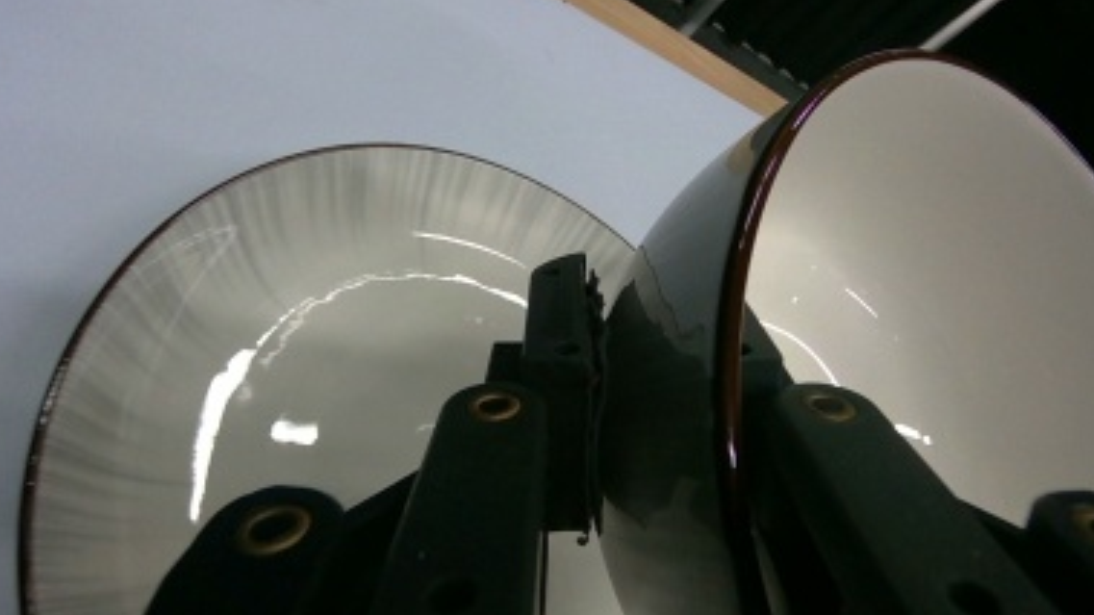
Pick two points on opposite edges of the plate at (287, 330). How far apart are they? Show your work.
Physical span ≈ 14.8 cm
Edge pixels: (27, 493), (553, 193)
Span in pixels = sqrt((553 - 27)^2 + (493 - 193)^2) = 606 px
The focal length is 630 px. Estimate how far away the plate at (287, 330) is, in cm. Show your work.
Depth = focal length * physical span / span in pixels = 630 * 14.8 / 606 = 15.4 cm
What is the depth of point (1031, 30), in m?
1.645
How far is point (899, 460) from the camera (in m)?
0.062
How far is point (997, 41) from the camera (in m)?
1.723
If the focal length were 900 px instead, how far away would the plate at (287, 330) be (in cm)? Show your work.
Depth = focal length * physical span / span in pixels = 900 * 14.8 / 606 = 22.0 cm
